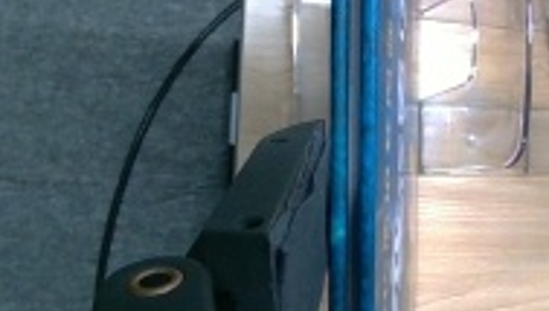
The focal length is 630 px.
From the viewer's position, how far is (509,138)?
0.41 meters

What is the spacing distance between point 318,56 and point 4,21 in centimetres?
71.7

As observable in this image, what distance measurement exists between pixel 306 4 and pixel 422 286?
187mm

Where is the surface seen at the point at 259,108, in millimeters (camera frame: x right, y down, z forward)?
(-7, -27, 374)

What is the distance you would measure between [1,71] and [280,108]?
70.0 cm

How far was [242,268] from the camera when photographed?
75mm

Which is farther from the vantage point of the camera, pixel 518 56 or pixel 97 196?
pixel 97 196

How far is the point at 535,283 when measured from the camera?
0.41 meters

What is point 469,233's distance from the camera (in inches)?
15.64

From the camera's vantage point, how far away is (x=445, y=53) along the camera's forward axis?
398 mm

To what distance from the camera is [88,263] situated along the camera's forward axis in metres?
0.98

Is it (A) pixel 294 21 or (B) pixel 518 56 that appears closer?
(A) pixel 294 21

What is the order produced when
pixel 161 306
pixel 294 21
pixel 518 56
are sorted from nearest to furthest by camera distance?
pixel 161 306 < pixel 294 21 < pixel 518 56

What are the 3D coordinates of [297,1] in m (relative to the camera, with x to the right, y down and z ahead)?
(0.015, -0.090, 0.376)

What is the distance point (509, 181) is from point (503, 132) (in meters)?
0.03

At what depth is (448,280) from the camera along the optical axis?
0.39m

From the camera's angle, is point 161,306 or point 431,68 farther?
point 431,68

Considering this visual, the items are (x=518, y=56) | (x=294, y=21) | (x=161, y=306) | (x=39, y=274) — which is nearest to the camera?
(x=161, y=306)

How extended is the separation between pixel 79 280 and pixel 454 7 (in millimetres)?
745

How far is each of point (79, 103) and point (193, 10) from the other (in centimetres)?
21.4

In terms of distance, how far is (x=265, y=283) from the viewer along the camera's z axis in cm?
7.5

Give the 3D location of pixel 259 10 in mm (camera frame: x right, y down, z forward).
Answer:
(-7, -84, 376)

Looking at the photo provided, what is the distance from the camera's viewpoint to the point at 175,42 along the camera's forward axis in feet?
3.30
